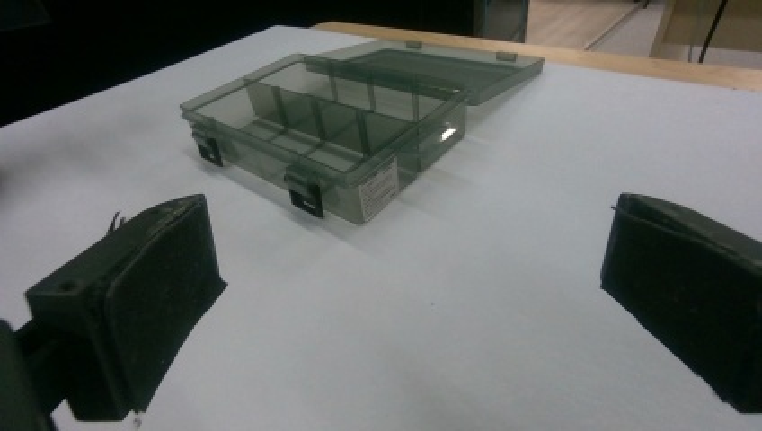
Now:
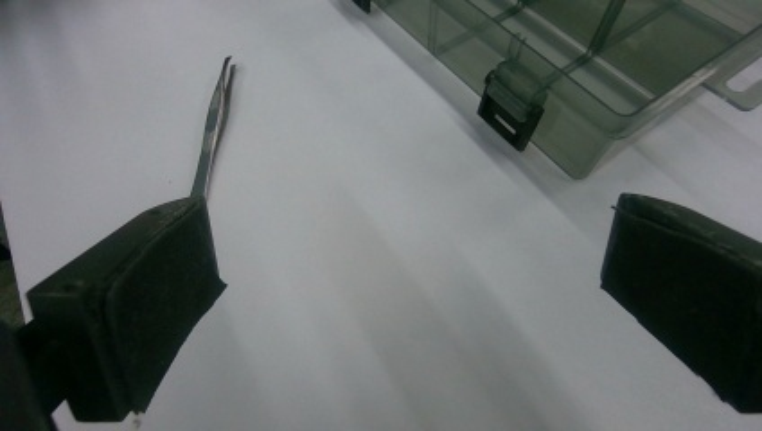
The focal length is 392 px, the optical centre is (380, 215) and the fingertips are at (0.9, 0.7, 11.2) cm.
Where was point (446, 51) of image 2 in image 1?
[275, 176]
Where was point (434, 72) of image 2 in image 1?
[266, 190]
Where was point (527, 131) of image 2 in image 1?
[317, 203]
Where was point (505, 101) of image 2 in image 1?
[299, 189]
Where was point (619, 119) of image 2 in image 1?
[349, 175]
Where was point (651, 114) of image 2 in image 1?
[370, 168]
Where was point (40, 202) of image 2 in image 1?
out of view
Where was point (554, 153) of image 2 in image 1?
[344, 213]
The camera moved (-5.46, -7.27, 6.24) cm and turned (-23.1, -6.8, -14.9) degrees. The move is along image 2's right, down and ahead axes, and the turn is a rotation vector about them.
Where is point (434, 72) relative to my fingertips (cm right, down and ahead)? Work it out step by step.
Same point in image 1: (266, 190)
Lens distortion: small
Without the rotation = (266, 190) rotated by (23.1, 6.8, 14.9) degrees = (337, -5)
Shift in x = 337 - 434 = -97 px
Pixels from centre = 337 - 380 = -43 px
Depth = (focal length × move right - pixels from centre × move ahead) / shift = (392 × (-5.46) - (-43) × 6.24) / (-97) = (-2140.32 - (-268.32)) / (-97) = -1872 / (-97) = 19.3 cm
Right of the camera = (x - centre x) × depth / focal length = (434 - 380) × 19.3 / 392 = 2.7 cm
Down from the camera = (y - centre y) × depth / focal length = (72 - 215) × 19.3 / 392 = -7.0 cm
Offset = (right, down, depth) - fingertips = (2.7, -7.0, 19.3) - (0.9, 0.7, 11.2) = (1.8, -7.7, 8.1) cm
Between the fingers? no
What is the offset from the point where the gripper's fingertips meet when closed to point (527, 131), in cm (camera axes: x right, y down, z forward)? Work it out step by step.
Same point in image 1: (317, 203)
Lens distortion: small
Without the rotation = (317, 203) rotated by (23.1, 6.8, 14.9) degrees = (388, 24)
Shift in x = 388 - 527 = -139 px
Pixels from centre = 388 - 380 = 8 px
Depth = (focal length × move right - pixels from centre × move ahead) / shift = (392 × (-5.46) - 8 × 6.24) / (-139) = (-2140.32 - 49.92) / (-139) = -2190.24 / (-139) = 15.8 cm
Right of the camera = (x - centre x) × depth / focal length = (527 - 380) × 15.8 / 392 = 5.9 cm
Down from the camera = (y - centre y) × depth / focal length = (131 - 215) × 15.8 / 392 = -3.4 cm
Offset = (right, down, depth) - fingertips = (5.9, -3.4, 15.8) - (0.9, 0.7, 11.2) = (5.0, -4.1, 4.6) cm
Between the fingers? no
